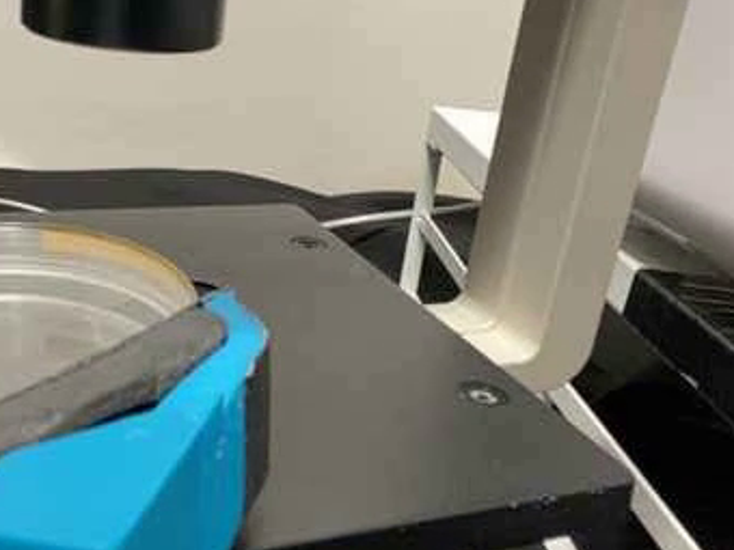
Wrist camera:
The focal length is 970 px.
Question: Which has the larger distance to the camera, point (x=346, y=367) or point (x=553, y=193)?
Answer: Point (x=553, y=193)

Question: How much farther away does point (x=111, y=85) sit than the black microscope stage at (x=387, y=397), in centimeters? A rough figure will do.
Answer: 64 cm

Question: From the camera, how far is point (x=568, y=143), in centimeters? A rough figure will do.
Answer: 30 cm

